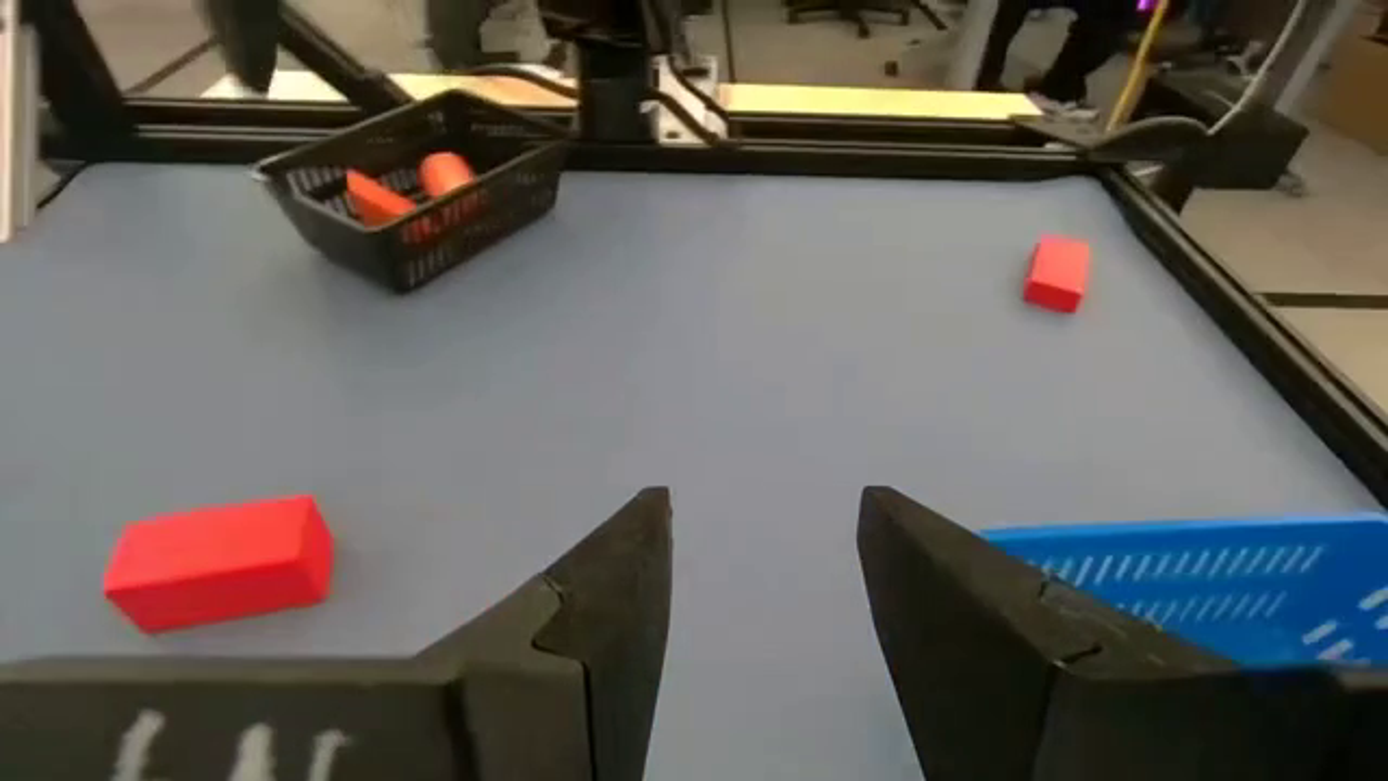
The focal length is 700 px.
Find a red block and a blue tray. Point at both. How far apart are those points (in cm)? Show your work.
Red block: at (228, 562), depth ≈ 23.2 cm
Blue tray: at (1265, 586), depth ≈ 24.4 cm
Gap in the image plane ≈ 35.7 cm
Depth gap = 24.4 − 23.2 = 1.2 cm
Total distance = √(gap in the image plane² + depth gap²) = √(35.7² + 1.2²) = 35.7 cm
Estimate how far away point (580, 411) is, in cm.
33.0
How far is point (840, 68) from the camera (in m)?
2.95
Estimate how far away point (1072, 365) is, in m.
0.37
